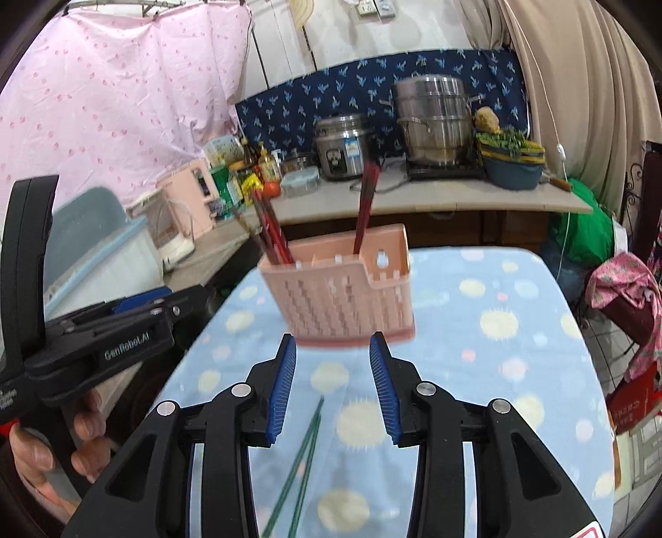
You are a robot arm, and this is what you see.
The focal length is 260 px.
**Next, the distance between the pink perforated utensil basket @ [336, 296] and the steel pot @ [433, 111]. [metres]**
0.714 m.

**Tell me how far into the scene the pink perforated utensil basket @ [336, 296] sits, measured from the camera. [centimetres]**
31.2 cm.

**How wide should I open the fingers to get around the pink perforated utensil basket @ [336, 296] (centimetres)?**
17.7 cm.

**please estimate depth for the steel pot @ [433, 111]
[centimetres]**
64.1 cm.

